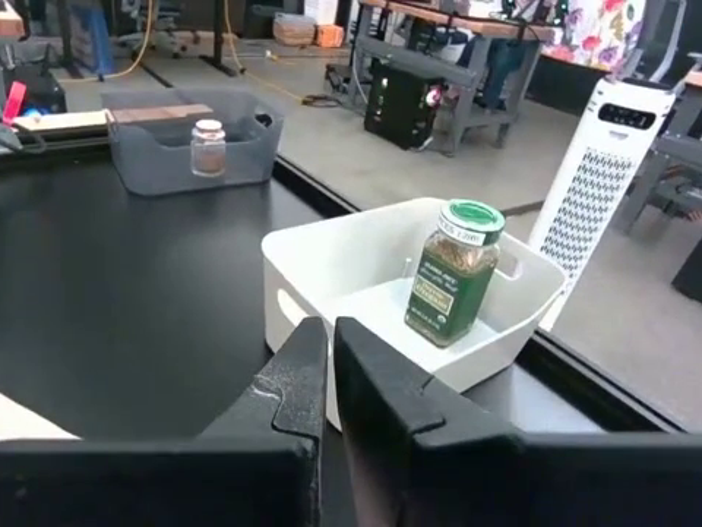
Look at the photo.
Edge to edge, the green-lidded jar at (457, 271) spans 5.4 centimetres.
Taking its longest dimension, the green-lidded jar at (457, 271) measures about 11.2 centimetres.
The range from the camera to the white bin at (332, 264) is 38.7 centimetres.
